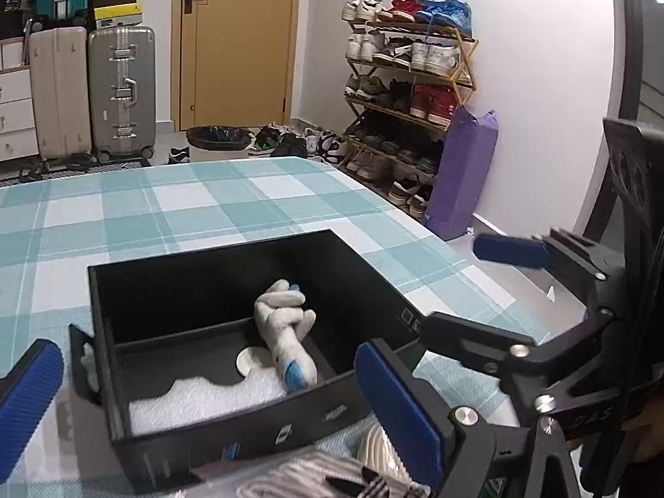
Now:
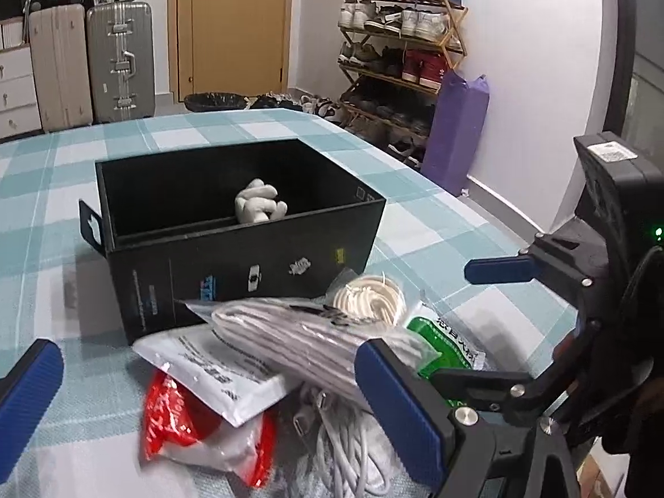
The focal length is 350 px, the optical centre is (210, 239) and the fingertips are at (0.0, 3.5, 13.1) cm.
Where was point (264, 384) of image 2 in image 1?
out of view
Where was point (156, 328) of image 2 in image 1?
[168, 486]
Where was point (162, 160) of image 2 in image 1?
[170, 263]
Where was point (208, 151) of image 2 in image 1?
[225, 251]
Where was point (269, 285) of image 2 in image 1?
[299, 431]
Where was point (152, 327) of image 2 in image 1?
[163, 486]
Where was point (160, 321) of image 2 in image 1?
[173, 481]
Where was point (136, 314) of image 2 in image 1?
[144, 475]
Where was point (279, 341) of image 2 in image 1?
out of view
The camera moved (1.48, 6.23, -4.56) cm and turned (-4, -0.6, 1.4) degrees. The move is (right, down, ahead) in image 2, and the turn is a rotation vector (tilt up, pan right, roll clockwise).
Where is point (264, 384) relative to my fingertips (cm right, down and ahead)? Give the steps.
Match in image 1: out of view, so can't triangulate
Depth ~ 14.3 cm
Right of the camera ~ 2.4 cm
Down from the camera ~ 6.4 cm
Offset = (right, down, depth) - fingertips = (2.4, 6.4, 14.3) - (0.0, 3.5, 13.1) = (2.4, 2.9, 1.2) cm
Between the fingers? no
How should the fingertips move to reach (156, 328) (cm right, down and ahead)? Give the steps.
Match in image 1: (168, 486)
Lens distortion: too large to triangulate
Depth ~ 19.9 cm
Right of the camera ~ -3.2 cm
Down from the camera ~ 5.2 cm
Offset = (right, down, depth) - fingertips = (-3.2, 5.2, 19.9) - (0.0, 3.5, 13.1) = (-3.2, 1.7, 6.8) cm
Between the fingers? no
